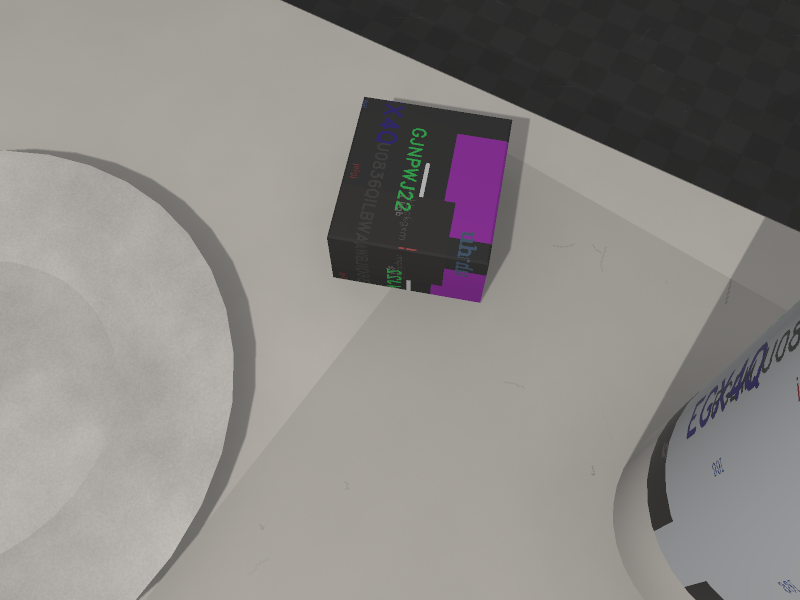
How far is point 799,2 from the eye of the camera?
1275 millimetres

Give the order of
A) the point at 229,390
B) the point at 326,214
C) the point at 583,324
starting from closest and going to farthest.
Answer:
the point at 229,390
the point at 583,324
the point at 326,214

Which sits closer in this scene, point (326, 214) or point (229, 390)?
point (229, 390)

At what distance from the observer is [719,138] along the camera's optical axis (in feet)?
3.805

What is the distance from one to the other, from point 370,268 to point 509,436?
0.078 metres

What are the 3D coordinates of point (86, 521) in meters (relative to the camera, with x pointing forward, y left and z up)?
(0.255, 0.102, -0.072)

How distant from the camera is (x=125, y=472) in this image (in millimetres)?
261

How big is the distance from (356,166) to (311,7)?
42.32 inches

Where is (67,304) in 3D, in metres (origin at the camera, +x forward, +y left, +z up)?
(0.293, 0.124, -0.002)

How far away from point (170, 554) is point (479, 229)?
0.147m

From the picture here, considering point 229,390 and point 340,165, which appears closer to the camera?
point 229,390

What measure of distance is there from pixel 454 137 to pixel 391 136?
0.023 meters

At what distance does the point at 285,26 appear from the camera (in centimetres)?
35.6

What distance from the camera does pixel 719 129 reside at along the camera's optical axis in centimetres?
116.7

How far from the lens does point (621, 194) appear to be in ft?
1.047

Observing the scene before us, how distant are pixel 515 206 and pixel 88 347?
0.563 ft

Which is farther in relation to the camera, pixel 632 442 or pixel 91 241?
pixel 91 241

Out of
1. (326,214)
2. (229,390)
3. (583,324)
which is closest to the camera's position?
(229,390)

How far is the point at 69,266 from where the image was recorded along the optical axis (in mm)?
297

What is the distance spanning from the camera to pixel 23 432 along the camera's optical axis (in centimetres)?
27.2

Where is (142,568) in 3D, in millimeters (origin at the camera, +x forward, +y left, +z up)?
(244, 80, -83)

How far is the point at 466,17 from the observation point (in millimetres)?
1258

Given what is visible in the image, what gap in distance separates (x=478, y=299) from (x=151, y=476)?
0.131 m
